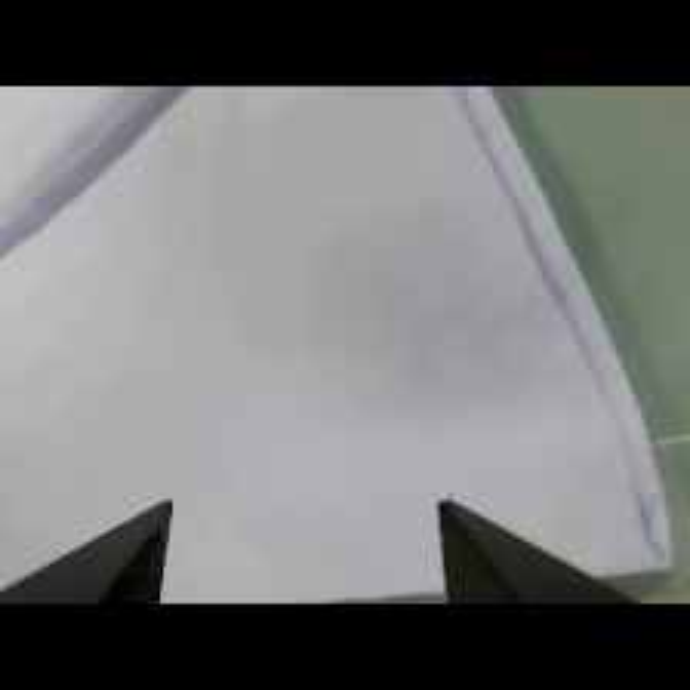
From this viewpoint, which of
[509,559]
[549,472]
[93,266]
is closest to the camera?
[509,559]

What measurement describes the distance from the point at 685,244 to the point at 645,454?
60 millimetres

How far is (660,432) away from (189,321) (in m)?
0.18

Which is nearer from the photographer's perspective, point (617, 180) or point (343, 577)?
point (617, 180)

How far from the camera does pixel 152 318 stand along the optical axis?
1.038 ft

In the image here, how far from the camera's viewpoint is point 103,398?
13.73 inches

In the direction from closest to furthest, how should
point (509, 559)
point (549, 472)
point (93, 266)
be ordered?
point (509, 559)
point (549, 472)
point (93, 266)

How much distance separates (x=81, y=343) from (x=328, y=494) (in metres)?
0.15

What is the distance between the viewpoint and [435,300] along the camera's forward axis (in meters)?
0.23

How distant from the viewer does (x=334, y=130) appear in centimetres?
24.1

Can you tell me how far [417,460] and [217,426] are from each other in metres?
0.10

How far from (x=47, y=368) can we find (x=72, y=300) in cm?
4.3

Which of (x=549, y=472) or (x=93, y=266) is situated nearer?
(x=549, y=472)

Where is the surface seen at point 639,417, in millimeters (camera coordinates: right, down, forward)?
(98, 10, 204)

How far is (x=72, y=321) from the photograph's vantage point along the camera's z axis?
13.70 inches

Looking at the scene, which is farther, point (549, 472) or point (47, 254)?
point (47, 254)

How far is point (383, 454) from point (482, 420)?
4.2 cm

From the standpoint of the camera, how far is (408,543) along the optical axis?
0.26 m

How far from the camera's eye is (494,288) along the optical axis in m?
0.22

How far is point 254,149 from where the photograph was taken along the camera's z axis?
0.861 ft

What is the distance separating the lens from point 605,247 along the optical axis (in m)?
0.20

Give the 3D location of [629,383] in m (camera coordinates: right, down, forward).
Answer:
(0.095, 0.000, 0.203)

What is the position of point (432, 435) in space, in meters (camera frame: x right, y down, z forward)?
(0.046, 0.018, 0.244)
